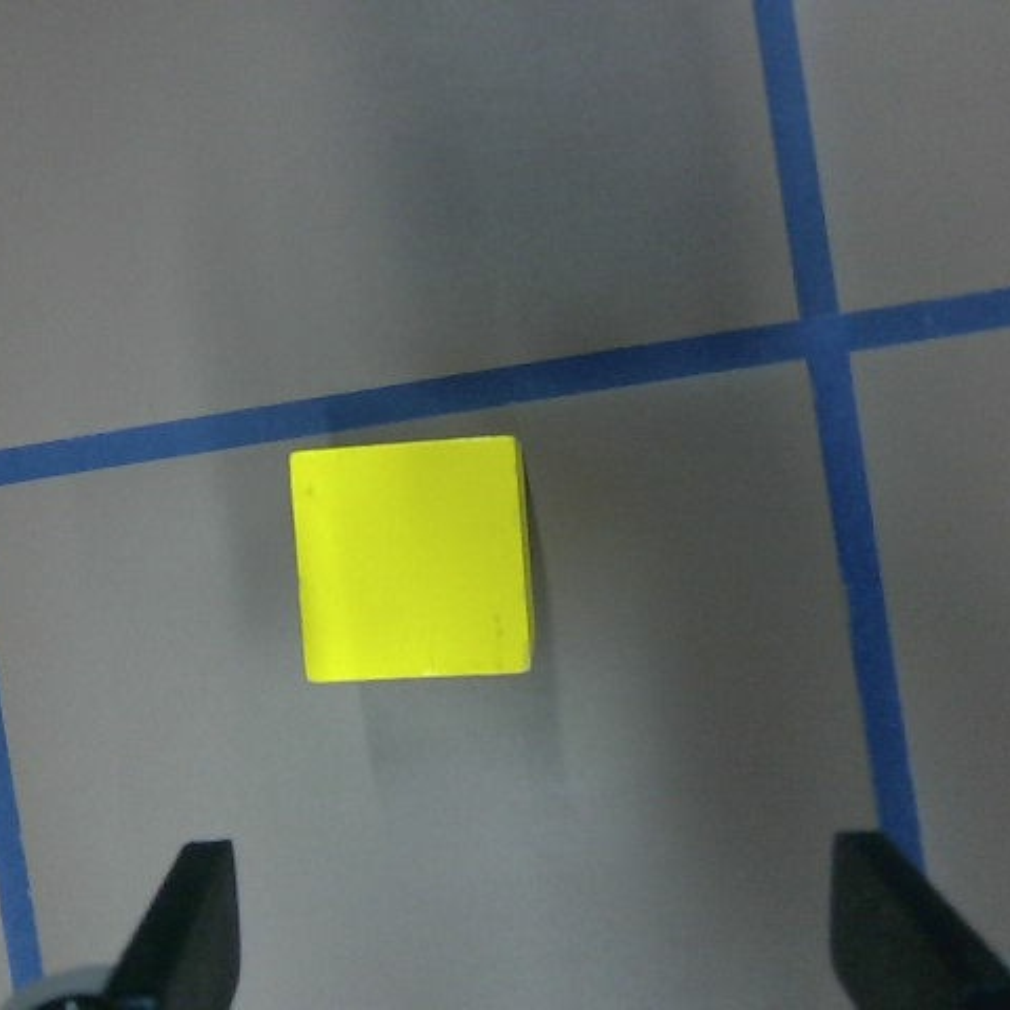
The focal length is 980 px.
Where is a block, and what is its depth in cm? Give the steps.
Pixel: (411, 527)
Endpoints: (404, 442), (421, 675)
Size in pixels = sqrt((421 - 404)**2 + (675 - 442)**2) = 234 px
Physical size ~ 5.0 cm
Distance = focal length * physical size / size in pixels = 980 * 5.0 / 234 = 20.9 cm
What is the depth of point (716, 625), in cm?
25.0
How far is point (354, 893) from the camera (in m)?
0.261
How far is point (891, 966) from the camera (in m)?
0.125
